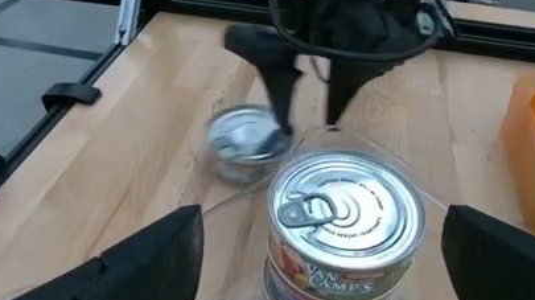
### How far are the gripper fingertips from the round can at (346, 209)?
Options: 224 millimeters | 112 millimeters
112 millimeters

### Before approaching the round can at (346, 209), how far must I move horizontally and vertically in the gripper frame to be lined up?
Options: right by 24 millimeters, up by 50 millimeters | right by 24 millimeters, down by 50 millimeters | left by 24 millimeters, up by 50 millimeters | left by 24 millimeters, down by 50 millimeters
right by 24 millimeters, down by 50 millimeters

